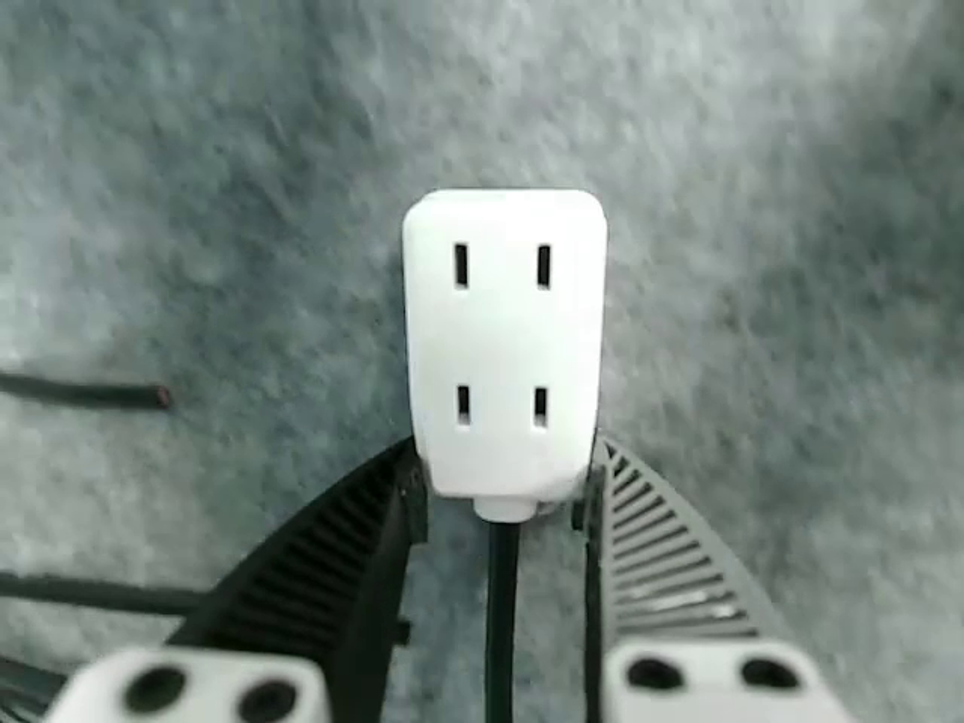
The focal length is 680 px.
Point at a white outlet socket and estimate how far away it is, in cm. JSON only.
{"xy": [505, 339], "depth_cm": 10.8}
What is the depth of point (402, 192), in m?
0.115
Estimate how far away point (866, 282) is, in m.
0.107
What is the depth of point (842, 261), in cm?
10.7
